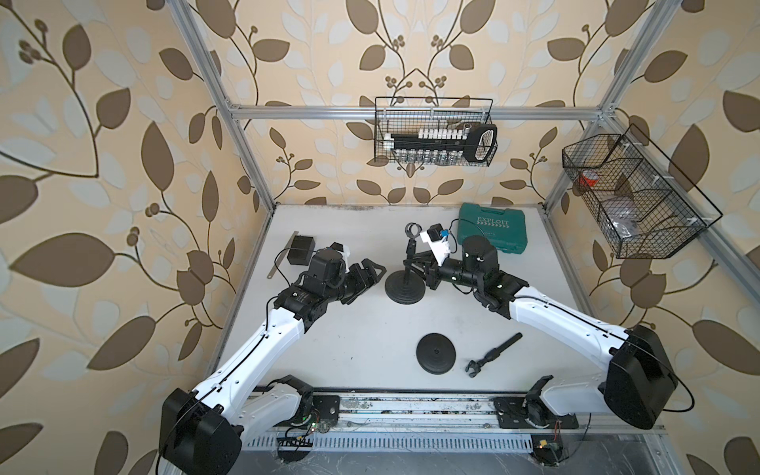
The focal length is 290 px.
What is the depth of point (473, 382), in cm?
80.3
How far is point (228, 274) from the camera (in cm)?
97.2
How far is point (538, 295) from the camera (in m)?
0.555
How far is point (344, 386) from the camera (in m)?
0.792
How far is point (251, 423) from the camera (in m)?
0.492
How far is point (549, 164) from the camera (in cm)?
110.6
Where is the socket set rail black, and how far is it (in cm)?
(427, 145), 86.0 cm
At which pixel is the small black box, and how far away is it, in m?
(301, 245), 1.061 m
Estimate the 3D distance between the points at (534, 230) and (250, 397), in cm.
109.0
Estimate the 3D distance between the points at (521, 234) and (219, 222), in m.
1.036
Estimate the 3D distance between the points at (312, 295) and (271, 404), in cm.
22.4
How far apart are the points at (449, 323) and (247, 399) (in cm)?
61.3
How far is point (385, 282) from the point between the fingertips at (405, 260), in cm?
9.9
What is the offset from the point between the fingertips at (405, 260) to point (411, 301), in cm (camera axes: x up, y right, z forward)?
-10.6, 1.5, 0.7
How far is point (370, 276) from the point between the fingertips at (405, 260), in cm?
11.0
